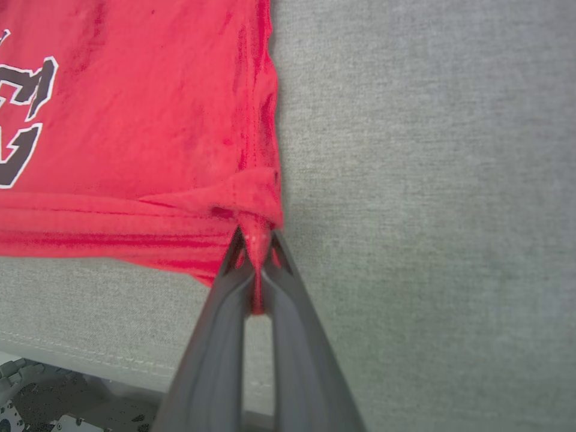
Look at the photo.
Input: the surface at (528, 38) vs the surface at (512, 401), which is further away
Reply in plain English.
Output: I think the surface at (528, 38).
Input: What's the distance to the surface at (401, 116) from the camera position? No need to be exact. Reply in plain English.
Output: Roughly 137 mm.
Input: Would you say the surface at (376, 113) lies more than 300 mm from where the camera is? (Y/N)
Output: N.
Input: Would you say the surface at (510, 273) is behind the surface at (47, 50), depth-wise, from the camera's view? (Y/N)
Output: N.
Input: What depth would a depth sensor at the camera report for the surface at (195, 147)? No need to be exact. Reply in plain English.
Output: It's 150 mm away.
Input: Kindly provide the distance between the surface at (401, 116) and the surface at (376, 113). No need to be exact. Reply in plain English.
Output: Best guess: 11 mm.
